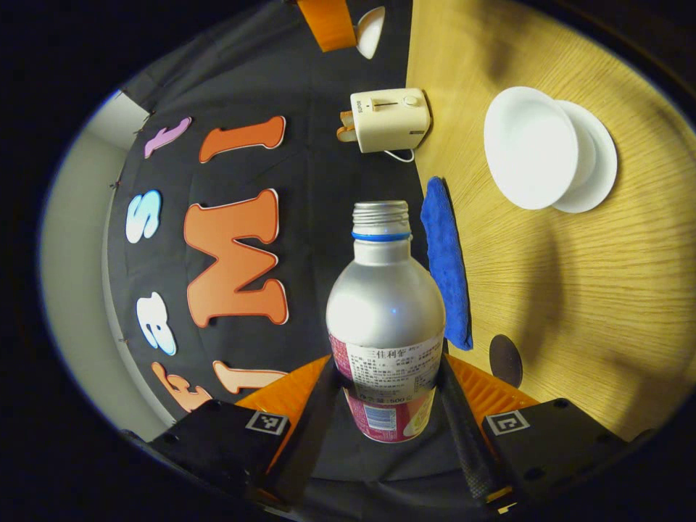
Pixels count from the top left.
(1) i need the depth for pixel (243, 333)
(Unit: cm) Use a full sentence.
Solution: The camera sees pixel (243, 333) at a depth of 50.2 cm.
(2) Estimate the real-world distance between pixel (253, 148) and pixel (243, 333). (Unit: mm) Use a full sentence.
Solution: distance from pixel (253, 148) to pixel (243, 333) is roughly 543 mm
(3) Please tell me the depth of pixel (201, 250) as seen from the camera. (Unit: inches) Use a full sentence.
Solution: The estimated depth of pixel (201, 250) from the camera is 20.6 in.
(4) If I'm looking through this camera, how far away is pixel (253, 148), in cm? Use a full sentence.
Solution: Pixel (253, 148) is at a depth of 53.2 cm.
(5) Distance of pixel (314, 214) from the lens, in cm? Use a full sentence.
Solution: Relative to the camera, pixel (314, 214) sits at a depth of 52.2 cm.
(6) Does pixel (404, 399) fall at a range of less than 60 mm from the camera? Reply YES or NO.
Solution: NO
